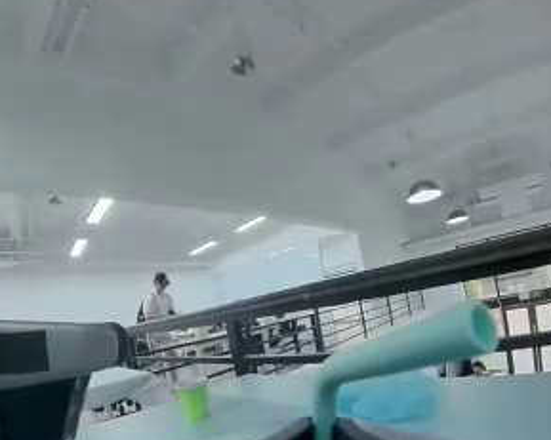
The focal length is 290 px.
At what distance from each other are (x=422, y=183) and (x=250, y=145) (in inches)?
101.26

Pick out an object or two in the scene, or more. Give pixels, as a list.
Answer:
- straw [407, 349]

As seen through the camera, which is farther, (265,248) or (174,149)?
(265,248)

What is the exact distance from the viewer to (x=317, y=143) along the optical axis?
5.167 meters

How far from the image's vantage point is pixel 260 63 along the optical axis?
3.496 metres

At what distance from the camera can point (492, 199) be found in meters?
5.601

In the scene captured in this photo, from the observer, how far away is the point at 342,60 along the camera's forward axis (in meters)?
3.510

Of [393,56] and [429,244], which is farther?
[429,244]

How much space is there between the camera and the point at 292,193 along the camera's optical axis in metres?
4.528

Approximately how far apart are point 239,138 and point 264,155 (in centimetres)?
45.2

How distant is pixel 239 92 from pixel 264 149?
0.860 meters

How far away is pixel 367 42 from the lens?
3.272m

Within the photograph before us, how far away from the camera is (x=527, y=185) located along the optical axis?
5052 mm

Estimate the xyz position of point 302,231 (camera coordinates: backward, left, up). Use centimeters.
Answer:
(-639.5, -58.6, -24.5)

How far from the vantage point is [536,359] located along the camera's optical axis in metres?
5.419

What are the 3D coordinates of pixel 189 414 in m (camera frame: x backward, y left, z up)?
(-0.542, 0.205, -0.419)

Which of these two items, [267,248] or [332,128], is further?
[267,248]

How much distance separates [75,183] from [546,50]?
5.976m
